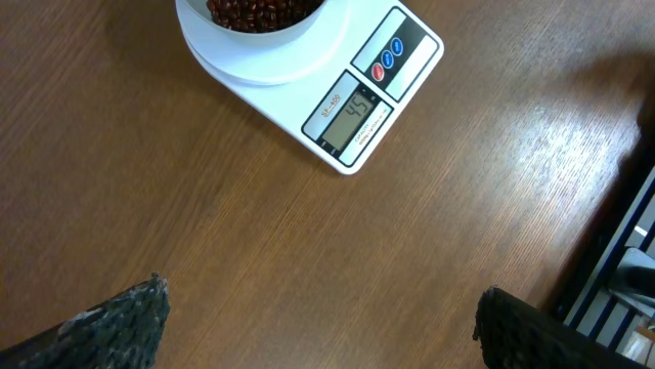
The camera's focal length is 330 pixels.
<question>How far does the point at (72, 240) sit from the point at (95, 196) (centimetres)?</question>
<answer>Roughly 4.4cm.</answer>
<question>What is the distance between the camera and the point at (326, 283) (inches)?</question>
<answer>Approximately 11.9in.</answer>
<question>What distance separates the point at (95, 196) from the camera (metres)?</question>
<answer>I'd estimate 0.295m.</answer>
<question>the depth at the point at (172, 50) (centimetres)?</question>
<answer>Close to 30.4cm.</answer>
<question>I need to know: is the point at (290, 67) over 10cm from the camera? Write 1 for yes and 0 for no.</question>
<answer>1</answer>
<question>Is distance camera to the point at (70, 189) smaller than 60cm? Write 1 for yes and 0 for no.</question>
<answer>1</answer>
